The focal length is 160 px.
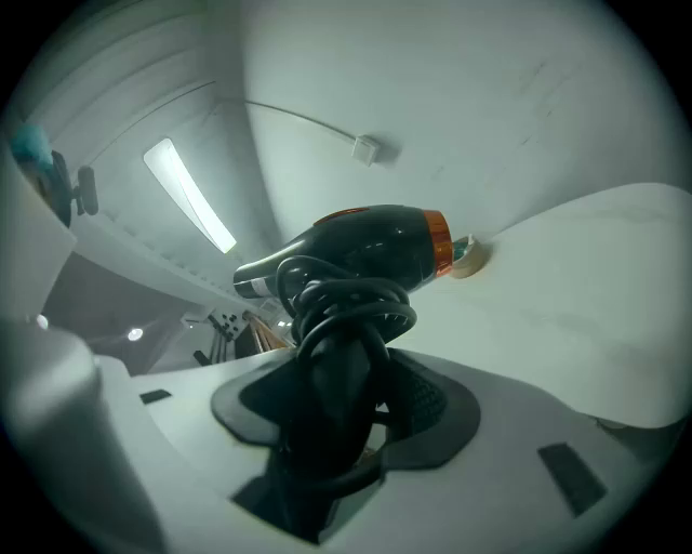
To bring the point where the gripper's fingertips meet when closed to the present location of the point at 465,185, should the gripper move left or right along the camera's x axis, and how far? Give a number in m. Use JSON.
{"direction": "right", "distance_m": 0.401}

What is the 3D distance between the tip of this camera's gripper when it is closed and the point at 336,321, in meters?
0.03

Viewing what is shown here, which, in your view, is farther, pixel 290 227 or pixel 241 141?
pixel 290 227

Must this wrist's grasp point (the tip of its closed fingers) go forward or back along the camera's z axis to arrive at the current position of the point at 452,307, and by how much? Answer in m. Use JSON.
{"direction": "forward", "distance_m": 0.413}

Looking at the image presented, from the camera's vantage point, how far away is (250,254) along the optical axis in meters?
2.70

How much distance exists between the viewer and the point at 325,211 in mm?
1050

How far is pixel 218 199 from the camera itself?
1.46 meters

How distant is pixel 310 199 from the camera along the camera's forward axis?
1.05 m

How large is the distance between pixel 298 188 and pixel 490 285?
3.831 feet

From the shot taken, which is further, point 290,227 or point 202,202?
point 290,227

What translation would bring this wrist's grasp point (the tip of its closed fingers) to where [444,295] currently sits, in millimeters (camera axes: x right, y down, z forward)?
(407, 37, 495)

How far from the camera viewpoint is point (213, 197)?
1384 mm

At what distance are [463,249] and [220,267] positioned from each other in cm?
316.0

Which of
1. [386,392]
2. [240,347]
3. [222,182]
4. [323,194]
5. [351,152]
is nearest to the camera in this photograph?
[386,392]

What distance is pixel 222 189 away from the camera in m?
1.41

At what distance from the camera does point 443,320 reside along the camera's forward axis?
524 millimetres

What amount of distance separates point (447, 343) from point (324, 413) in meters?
0.51

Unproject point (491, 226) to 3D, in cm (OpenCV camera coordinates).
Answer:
(52.1, -16.9, 46.1)

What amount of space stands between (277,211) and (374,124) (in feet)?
4.51

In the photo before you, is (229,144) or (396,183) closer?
(396,183)

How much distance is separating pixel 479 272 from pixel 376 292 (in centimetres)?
57.4

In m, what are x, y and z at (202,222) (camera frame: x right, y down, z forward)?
(-1.173, -0.420, 1.050)

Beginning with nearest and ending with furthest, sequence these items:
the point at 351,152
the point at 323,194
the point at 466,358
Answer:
the point at 466,358 → the point at 351,152 → the point at 323,194

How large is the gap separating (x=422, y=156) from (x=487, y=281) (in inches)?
18.13

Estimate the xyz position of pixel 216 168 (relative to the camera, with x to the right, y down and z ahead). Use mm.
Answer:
(-1246, -1016, 1162)

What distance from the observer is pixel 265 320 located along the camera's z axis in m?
4.01

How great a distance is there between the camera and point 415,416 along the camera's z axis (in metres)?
0.07
